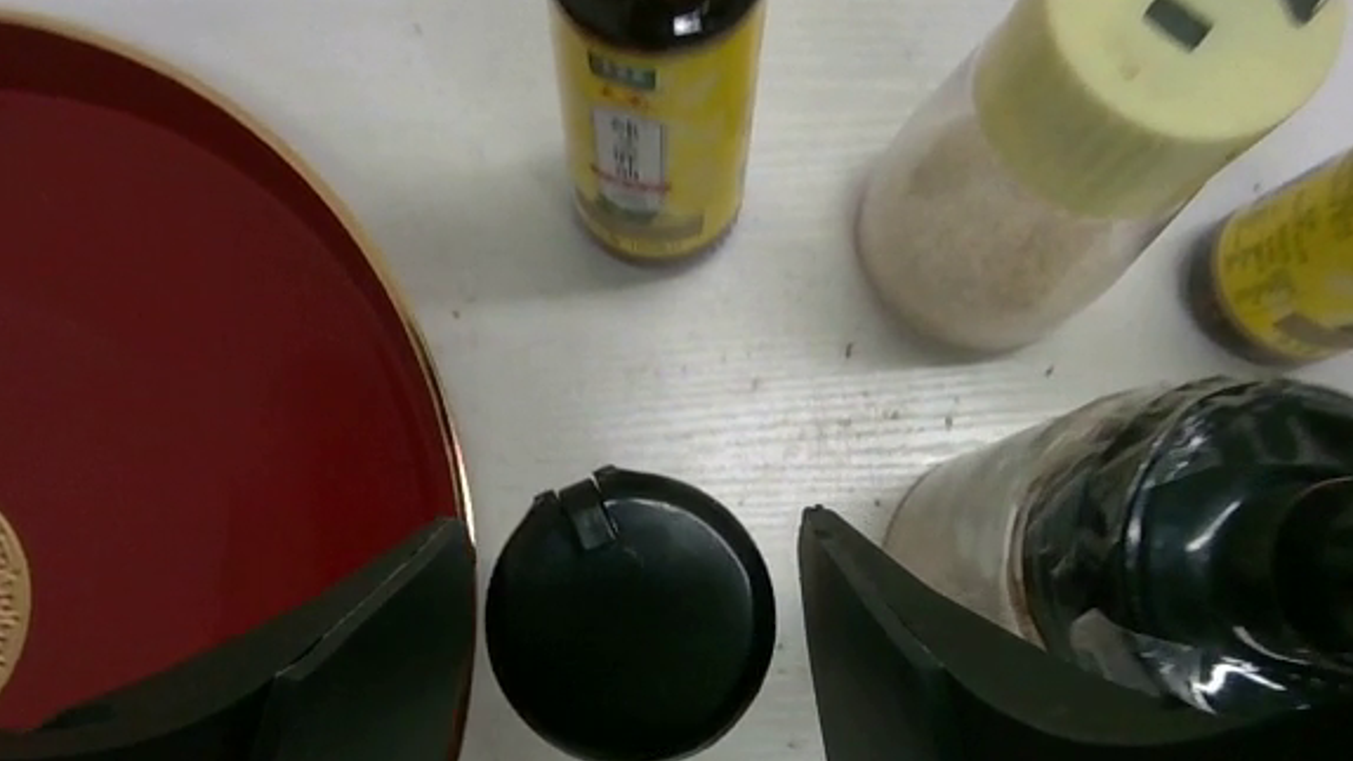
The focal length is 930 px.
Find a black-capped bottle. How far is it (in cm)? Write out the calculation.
Pixel: (628, 616)
Opposite edges: (486, 617), (774, 617)
Apparent size = 774 − 486 = 288 px
Actual size ≈ 4.0 cm
Depth = focal length × actual size / apparent size = 930 × 4.0 / 288 = 12.9 cm
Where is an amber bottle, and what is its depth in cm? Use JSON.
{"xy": [656, 67], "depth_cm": 15.1}
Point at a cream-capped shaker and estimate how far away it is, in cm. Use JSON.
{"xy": [1085, 100], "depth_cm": 14.3}
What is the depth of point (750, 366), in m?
0.24
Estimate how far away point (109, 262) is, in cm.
24.3
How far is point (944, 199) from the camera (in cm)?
19.5
